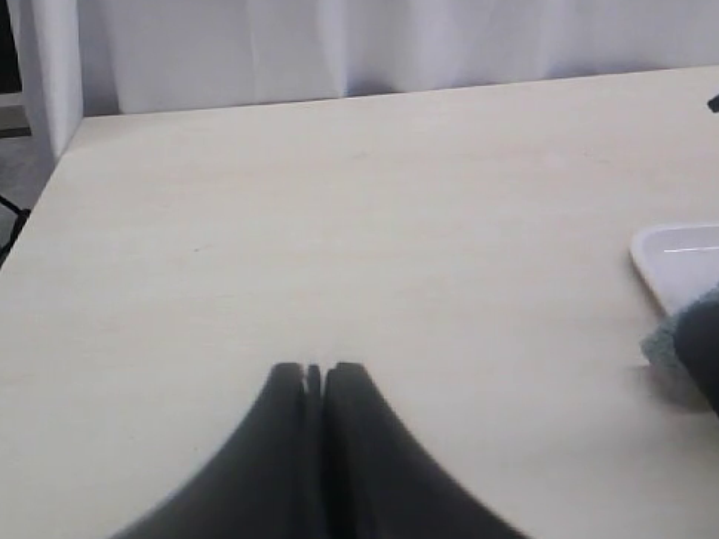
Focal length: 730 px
The camera depth at the spot at pixel column 212, row 385 is 38.3 centimetres.
The distance from the spot at pixel column 596, row 292 to the spot at pixel column 85, row 71 is 49.1 centimetres.
The spot at pixel column 615, row 510 appears at a camera distance of 30.7 centimetres.
